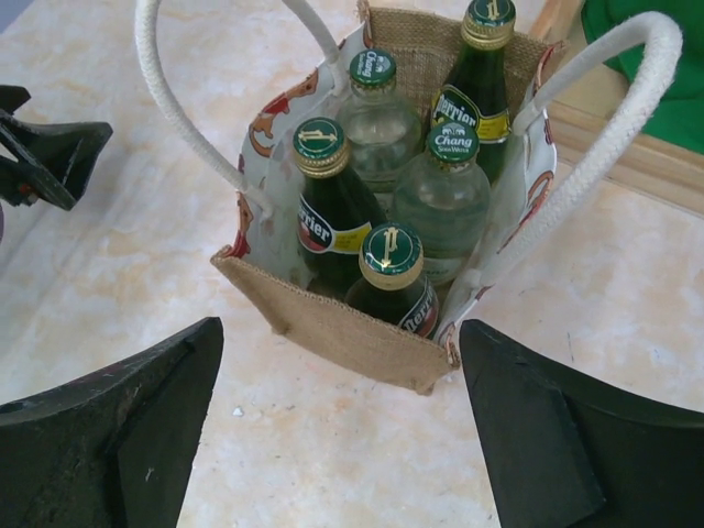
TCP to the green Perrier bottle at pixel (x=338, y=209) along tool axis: 10.4 cm
